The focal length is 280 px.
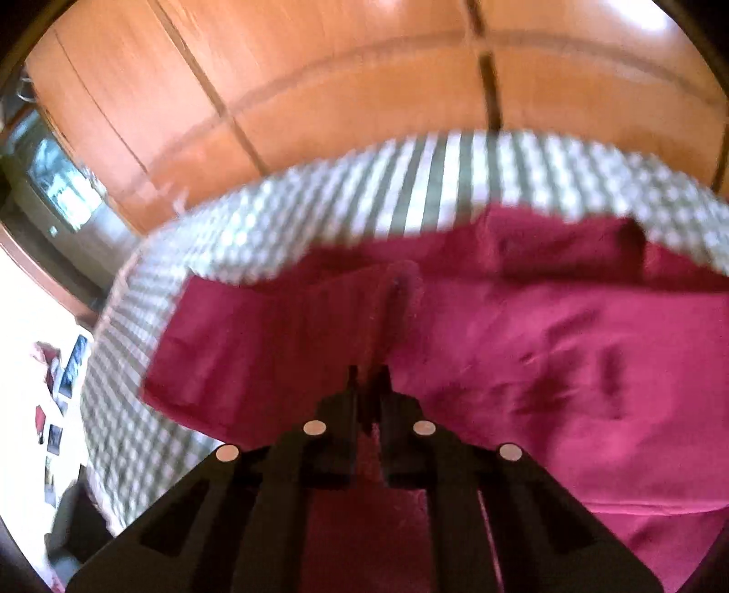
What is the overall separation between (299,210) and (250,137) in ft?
0.717

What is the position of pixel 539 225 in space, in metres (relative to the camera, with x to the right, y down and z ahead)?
(0.132, -0.062, 0.175)

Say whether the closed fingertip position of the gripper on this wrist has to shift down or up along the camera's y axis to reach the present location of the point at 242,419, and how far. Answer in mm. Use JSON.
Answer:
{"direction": "down", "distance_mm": 47}

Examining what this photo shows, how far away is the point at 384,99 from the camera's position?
29.2 cm

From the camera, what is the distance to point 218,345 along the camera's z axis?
0.233 m

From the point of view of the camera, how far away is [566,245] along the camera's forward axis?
6.34 inches

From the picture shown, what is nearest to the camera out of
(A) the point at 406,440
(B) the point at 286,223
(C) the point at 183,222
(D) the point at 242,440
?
(A) the point at 406,440

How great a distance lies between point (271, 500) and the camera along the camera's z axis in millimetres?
52

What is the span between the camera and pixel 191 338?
0.794ft

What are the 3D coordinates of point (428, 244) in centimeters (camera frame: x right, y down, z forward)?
(5.0, -4.8, 20.6)

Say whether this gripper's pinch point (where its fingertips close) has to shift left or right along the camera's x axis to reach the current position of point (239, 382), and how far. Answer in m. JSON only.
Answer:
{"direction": "left", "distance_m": 0.099}

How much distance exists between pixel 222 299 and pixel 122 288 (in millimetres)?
444

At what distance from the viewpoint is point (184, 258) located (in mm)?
398

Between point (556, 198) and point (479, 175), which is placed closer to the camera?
point (556, 198)

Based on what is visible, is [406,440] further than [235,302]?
No

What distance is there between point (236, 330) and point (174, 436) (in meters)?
0.140

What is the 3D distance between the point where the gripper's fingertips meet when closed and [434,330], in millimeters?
50

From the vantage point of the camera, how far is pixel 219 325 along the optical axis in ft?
0.810

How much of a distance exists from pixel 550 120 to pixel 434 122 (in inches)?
6.09

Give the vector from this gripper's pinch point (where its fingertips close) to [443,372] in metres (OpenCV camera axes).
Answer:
(0.042, -0.002, 0.015)

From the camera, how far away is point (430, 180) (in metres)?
0.255

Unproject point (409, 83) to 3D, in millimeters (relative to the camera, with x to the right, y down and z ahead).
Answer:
(57, -275, 262)

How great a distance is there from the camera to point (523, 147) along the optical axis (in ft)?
0.757

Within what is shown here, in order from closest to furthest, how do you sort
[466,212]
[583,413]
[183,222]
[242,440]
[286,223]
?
[583,413]
[242,440]
[466,212]
[286,223]
[183,222]

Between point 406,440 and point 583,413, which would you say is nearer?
point 406,440

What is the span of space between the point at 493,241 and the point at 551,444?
134 millimetres

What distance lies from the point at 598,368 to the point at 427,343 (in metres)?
0.104
